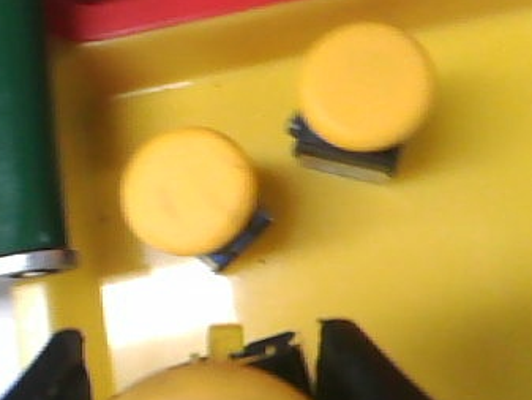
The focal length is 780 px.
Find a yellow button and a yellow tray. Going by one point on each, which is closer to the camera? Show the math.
Yellow button: pixel (365, 75), depth ≈ 21.9 cm
Yellow tray: pixel (523, 271), depth ≈ 27.6 cm
Compare the depths: 21.9 < 27.6
Closer to the camera: yellow button
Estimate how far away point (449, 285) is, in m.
0.278
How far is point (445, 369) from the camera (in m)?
0.273
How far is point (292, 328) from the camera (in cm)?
28.2
